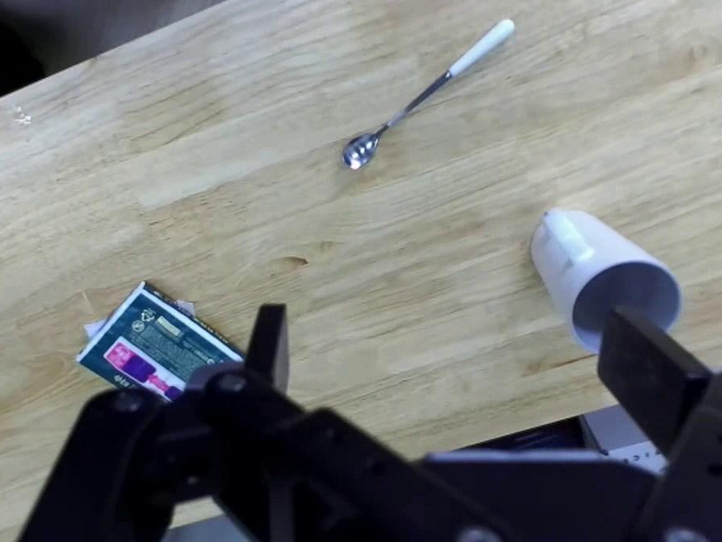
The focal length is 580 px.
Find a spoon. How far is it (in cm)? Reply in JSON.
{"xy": [358, 152], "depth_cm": 51.1}
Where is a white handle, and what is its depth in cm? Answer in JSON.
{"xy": [500, 33], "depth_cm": 47.1}
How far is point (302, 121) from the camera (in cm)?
51.2
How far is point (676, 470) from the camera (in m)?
0.084
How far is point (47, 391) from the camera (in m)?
0.639
